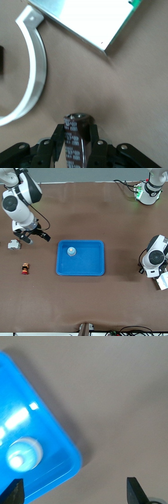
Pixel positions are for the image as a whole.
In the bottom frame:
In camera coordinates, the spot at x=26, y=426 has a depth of 0.336 m.
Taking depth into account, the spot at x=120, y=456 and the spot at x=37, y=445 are 0.158 m apart.
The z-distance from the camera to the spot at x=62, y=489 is 0.361 m.
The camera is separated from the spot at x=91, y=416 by 0.321 m.
